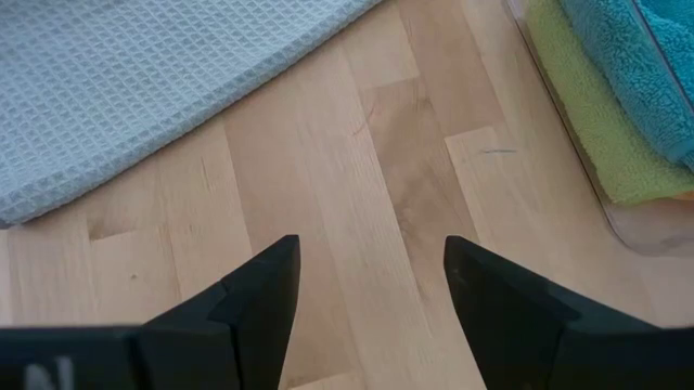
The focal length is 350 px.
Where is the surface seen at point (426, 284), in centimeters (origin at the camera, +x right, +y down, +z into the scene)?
(4.9, 5.5, 21.9)

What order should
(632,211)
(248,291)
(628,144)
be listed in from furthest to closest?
1. (632,211)
2. (628,144)
3. (248,291)

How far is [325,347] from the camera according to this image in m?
0.210

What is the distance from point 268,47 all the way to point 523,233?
21.2 centimetres

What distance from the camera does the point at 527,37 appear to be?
257mm

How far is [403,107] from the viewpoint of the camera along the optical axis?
24.3 cm

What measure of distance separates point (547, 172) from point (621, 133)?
4.7 centimetres

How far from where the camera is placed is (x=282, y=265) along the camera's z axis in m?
0.082

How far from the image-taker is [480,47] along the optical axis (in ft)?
0.836

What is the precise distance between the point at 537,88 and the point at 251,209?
21.5 centimetres

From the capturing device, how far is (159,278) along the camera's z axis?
215mm

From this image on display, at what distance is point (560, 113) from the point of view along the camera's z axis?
0.805ft

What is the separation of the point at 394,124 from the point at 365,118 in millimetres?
19

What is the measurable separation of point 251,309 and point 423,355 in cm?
17.7

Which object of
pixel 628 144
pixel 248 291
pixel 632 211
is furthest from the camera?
pixel 632 211

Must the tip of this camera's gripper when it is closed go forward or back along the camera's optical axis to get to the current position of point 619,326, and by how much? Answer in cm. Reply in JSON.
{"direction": "back", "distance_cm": 5.1}

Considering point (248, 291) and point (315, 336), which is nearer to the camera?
point (248, 291)

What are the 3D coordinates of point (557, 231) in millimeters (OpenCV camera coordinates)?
(137, 23, 229)

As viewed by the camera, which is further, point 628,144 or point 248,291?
point 628,144

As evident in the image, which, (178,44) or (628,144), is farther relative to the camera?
(178,44)

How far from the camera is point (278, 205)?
0.227 metres

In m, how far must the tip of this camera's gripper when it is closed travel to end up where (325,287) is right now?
0.117

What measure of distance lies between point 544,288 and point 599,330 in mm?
18

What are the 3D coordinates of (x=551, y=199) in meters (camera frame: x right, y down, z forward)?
(0.135, 0.003, 0.233)

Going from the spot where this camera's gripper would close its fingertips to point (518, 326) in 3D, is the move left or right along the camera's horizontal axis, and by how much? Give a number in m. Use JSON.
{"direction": "right", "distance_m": 0.024}

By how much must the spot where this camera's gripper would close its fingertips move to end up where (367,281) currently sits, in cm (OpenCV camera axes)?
(0.2, 3.4, 11.0)

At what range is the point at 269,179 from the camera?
23.0cm
